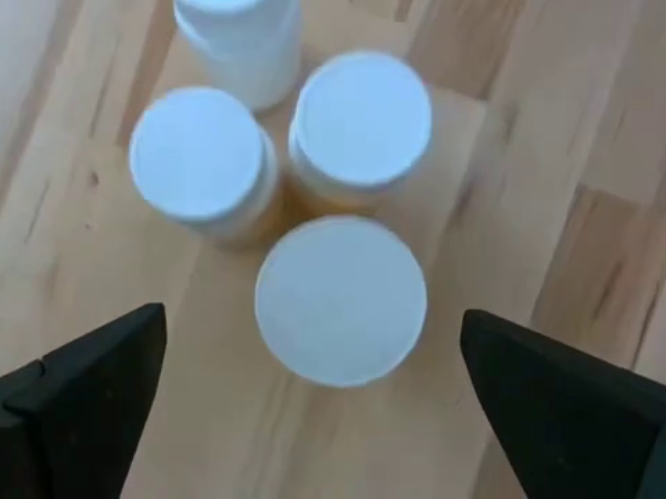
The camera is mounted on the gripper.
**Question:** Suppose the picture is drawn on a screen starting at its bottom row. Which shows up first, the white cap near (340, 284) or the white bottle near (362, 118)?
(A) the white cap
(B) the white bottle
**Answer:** A

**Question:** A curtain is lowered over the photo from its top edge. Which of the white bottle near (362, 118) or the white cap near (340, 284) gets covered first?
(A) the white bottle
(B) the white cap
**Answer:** A

